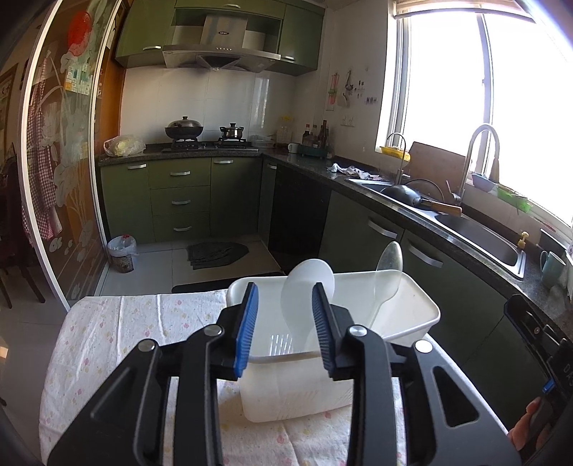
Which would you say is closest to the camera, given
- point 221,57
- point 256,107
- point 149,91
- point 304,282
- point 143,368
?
point 143,368

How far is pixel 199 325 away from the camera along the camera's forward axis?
0.28 metres

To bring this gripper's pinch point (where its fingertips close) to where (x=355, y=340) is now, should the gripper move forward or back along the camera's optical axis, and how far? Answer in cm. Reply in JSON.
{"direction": "back", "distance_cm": 5.9}

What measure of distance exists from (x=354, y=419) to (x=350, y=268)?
2.847 feet

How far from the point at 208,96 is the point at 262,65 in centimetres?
58.5

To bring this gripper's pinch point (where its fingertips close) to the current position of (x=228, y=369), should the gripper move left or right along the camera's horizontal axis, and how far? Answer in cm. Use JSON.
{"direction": "left", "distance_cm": 1.9}

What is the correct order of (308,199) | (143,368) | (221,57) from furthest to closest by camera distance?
1. (221,57)
2. (308,199)
3. (143,368)

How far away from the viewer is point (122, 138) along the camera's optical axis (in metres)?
1.19

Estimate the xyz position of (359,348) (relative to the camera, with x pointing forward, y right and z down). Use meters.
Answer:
(0.069, 0.027, 0.041)

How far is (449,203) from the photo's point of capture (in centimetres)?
75.7

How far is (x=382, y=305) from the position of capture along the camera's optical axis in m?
0.17

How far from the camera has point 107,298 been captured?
0.28 m

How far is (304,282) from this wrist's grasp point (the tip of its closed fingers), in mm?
16

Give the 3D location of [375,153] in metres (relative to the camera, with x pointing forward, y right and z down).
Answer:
(1.330, 0.618, -0.554)

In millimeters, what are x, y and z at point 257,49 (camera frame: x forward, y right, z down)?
(1570, -266, -1817)

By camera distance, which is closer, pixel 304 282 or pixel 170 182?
pixel 304 282

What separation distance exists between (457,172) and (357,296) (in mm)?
1076

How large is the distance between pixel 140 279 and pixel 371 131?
192.7 centimetres

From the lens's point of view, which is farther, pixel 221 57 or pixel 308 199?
pixel 221 57

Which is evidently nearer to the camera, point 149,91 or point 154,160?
point 154,160

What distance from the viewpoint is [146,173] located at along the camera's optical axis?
4.297 feet

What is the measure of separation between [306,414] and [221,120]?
7.247 ft

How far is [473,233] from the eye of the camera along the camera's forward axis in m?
0.69

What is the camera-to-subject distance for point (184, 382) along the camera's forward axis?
5.0 cm

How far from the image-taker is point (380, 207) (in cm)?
68.7

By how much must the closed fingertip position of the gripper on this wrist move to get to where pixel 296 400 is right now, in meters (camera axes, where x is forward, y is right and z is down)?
(0.004, 0.010, 0.092)

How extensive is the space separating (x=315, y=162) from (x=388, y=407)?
1.42 meters
